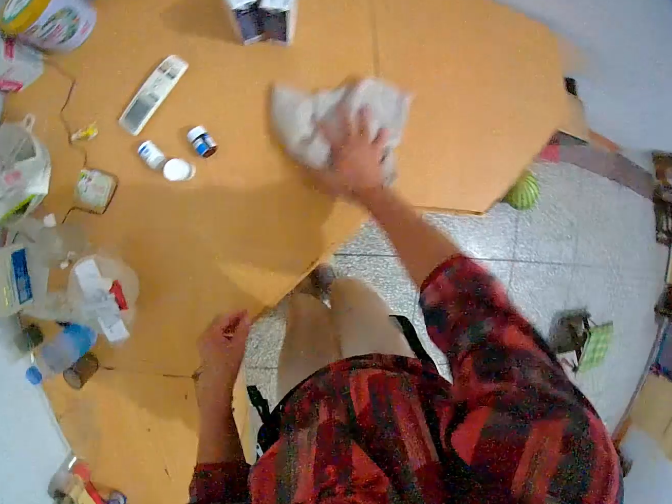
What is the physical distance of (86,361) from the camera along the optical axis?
0.479 metres

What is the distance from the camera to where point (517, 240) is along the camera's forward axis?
1.356 meters

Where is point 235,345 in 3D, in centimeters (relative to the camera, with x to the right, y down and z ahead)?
(-13.9, 13.0, 40.9)

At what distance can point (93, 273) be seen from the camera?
0.401 meters

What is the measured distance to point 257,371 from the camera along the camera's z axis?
1.299 m

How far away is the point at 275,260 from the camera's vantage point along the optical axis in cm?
52.6

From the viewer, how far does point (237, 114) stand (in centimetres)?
47.5

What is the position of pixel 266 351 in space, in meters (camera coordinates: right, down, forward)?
(-0.297, 0.434, 1.298)

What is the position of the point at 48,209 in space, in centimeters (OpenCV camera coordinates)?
(-56.8, -10.2, 43.2)

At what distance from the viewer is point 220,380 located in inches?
14.94

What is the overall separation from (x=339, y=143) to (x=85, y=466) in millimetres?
1157

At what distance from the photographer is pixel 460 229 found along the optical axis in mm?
1305

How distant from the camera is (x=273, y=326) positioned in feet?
4.243
